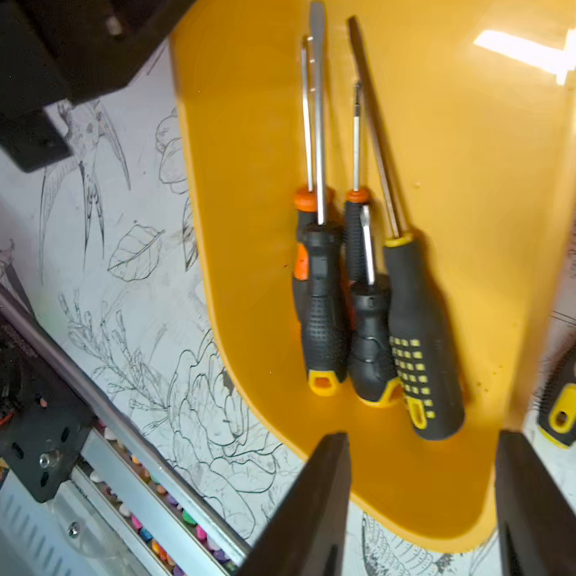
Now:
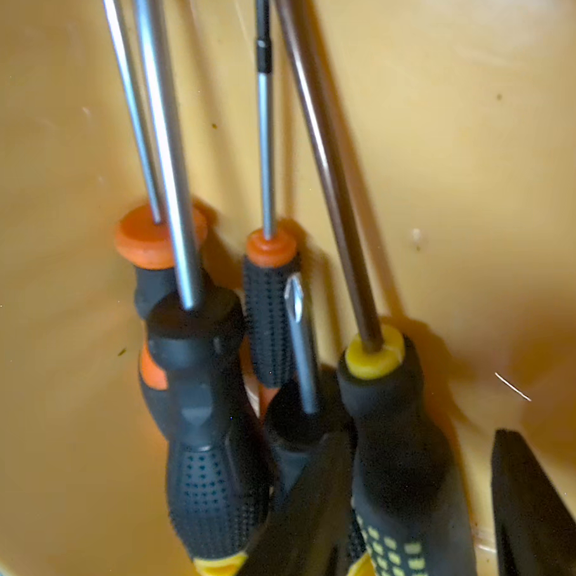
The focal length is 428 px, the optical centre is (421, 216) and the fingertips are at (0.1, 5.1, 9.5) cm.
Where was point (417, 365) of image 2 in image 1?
[420, 247]
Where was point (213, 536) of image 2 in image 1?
[321, 355]
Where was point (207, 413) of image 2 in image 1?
[324, 275]
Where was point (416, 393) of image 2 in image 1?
[420, 258]
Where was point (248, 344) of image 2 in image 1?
[344, 249]
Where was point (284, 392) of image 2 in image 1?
[358, 281]
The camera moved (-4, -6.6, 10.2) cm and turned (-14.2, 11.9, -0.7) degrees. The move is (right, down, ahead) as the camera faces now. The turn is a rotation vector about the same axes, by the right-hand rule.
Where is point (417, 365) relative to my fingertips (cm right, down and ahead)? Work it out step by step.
In image 1: (420, 247)
Lens distortion: small
Without the rotation = (420, 247) rotated by (14.2, -11.9, 0.7) degrees = (329, 139)
Shift in y = 139 − 365 = -226 px
Pixels from centre = 139 − 216 = -77 px
Depth = (focal length × move down − pixels from centre × move ahead) / shift = (428 × (-6.6) − (-77) × 10.2) / (-226) = (-2824.8 − (-785.4)) / (-226) = -2039.4 / (-226) = 9.0 cm
Right of the camera ≈ -0.1 cm
Down from the camera ≈ 2.9 cm
From the fingertips = (right, down, depth) − fingertips = (-0.1, 2.9, 9.0) − (0.1, 5.1, 9.5) = (-0.2, -2.2, -0.5) cm
Between the fingers? no
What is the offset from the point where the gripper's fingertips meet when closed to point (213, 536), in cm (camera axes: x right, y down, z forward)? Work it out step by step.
In image 1: (321, 355)
Lens distortion: small
Without the rotation = (321, 355) rotated by (14.2, -11.9, 0.7) degrees = (227, 248)
Shift in y = 248 − 536 = -288 px
Pixels from centre = 248 − 216 = 32 px
Depth = (focal length × move down − pixels from centre × move ahead) / shift = (428 × (-6.6) − 32 × 10.2) / (-288) = (-2824.8 − 326.4) / (-288) = -3151.2 / (-288) = 10.9 cm
Right of the camera ≈ -5.3 cm
Down from the camera ≈ 7.6 cm
From the fingertips = (right, down, depth) − fingertips = (-5.3, 7.6, 10.9) − (0.1, 5.1, 9.5) = (-5.4, 2.5, 1.4) cm
Between the fingers? no
